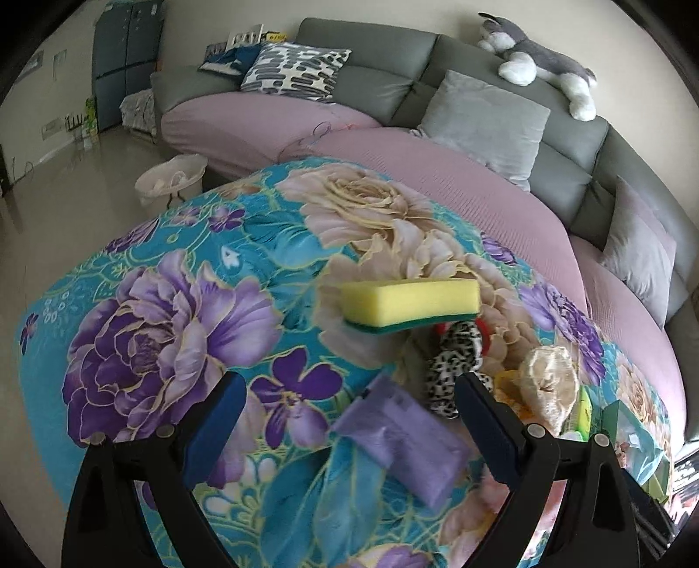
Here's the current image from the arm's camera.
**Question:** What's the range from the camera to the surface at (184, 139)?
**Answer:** 71.6cm

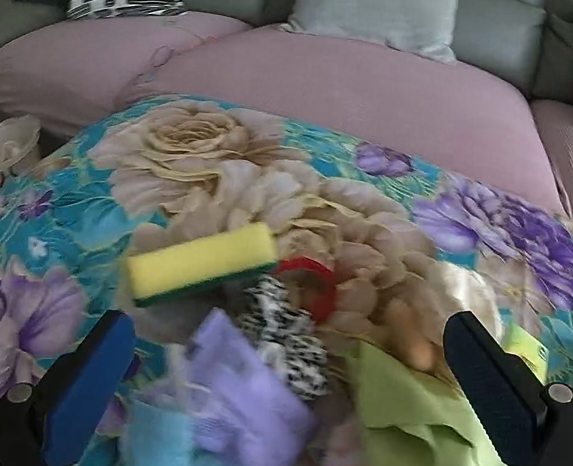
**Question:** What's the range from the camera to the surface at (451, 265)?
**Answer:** 19.8cm

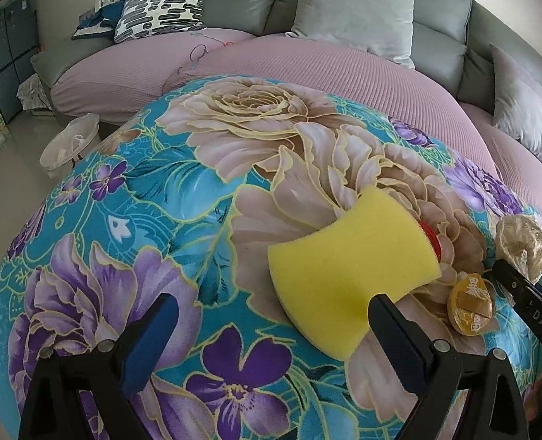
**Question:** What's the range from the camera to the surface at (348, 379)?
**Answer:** 11.8cm

